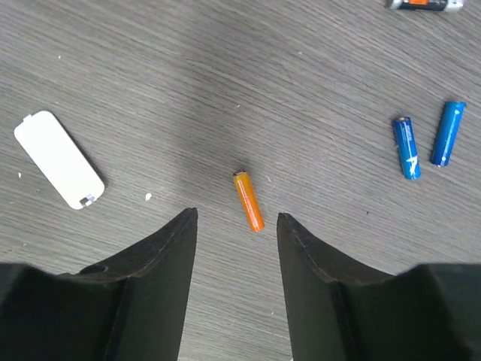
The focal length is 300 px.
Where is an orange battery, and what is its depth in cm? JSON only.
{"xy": [248, 200], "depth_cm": 19.5}
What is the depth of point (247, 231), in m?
0.21
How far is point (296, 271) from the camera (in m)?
0.10
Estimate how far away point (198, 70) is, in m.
0.18
